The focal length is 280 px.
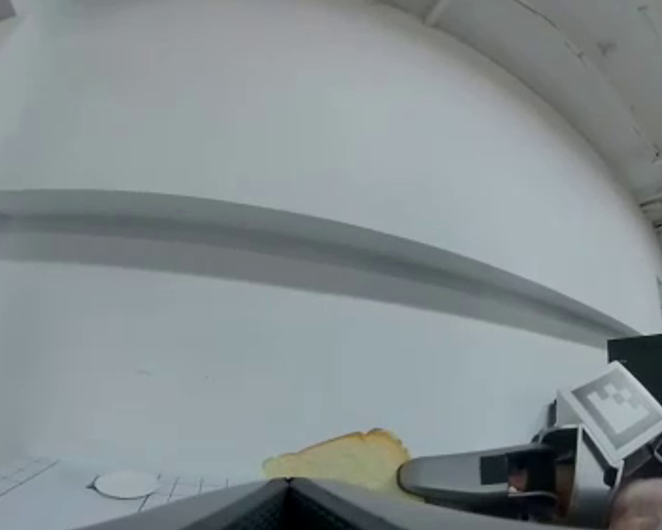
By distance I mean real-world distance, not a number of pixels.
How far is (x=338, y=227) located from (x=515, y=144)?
3.110 feet

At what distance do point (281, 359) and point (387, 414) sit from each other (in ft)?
1.23

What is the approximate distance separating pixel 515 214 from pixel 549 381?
2.578 ft

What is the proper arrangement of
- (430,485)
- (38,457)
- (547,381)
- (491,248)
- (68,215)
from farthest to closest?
(547,381) → (491,248) → (68,215) → (38,457) → (430,485)

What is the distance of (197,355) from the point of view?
2.179ft

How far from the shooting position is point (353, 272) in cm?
89.7

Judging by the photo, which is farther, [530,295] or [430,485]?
[530,295]

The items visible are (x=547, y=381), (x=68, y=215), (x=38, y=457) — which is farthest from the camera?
(x=547, y=381)

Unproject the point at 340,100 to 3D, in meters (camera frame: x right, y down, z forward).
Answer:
(0.036, -0.506, 0.872)

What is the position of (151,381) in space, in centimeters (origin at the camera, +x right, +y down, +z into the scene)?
(-46.3, 28.2, 60.1)

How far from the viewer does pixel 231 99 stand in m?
0.76

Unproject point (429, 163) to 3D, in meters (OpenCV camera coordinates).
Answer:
(0.306, -0.326, 0.908)

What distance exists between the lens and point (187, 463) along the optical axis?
0.56 meters

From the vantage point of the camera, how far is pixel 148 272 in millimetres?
692

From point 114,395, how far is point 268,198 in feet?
2.11

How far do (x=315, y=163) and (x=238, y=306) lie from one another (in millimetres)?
435

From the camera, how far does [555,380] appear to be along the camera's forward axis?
112.3cm

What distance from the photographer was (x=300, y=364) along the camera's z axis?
0.75 m

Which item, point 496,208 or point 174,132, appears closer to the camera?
point 174,132

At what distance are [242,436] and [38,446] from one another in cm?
59.5

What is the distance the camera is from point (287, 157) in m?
0.75

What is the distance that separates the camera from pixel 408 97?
3.212 ft

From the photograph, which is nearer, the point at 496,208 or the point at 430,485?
the point at 430,485
